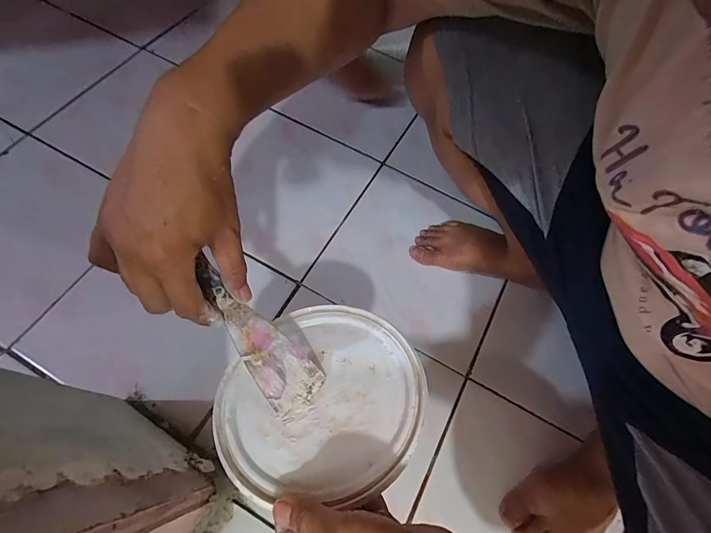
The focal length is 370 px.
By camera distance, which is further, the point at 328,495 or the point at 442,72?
the point at 442,72

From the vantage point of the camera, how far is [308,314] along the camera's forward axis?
0.38 m

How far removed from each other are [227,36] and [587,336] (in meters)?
0.42

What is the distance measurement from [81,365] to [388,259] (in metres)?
0.48

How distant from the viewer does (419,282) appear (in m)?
0.64

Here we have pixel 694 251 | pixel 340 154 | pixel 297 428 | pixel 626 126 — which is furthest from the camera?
pixel 340 154

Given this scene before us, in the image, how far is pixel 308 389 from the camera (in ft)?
1.06

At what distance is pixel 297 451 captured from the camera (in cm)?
29.5

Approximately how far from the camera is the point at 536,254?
398 mm

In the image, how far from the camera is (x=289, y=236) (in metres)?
0.65

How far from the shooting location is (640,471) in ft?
1.00

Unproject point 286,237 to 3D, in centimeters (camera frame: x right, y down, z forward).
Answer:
(-12.2, -5.0, 65.1)

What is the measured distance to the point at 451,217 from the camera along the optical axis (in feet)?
2.27

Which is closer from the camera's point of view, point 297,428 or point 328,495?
point 328,495

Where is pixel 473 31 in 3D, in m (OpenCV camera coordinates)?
(0.092, -0.184, 0.290)

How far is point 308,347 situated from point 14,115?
95.9 centimetres

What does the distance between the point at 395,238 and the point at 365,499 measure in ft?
1.54

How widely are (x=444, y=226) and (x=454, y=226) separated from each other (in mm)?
19

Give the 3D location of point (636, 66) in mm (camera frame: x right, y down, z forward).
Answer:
(166, -118, 219)

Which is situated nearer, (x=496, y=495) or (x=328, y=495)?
(x=328, y=495)

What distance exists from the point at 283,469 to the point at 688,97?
1.167ft

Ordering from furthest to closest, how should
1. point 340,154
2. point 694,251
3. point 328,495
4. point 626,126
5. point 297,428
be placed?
point 340,154
point 297,428
point 328,495
point 626,126
point 694,251

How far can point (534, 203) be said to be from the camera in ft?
1.21
